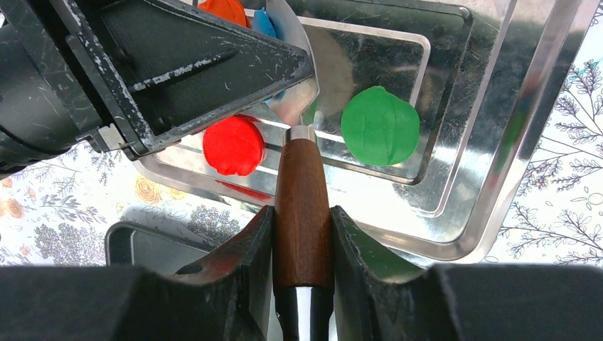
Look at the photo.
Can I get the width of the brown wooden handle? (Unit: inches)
Approximately 0.9 inches.
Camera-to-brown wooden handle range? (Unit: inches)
It's roughly 4.5 inches from the lens.
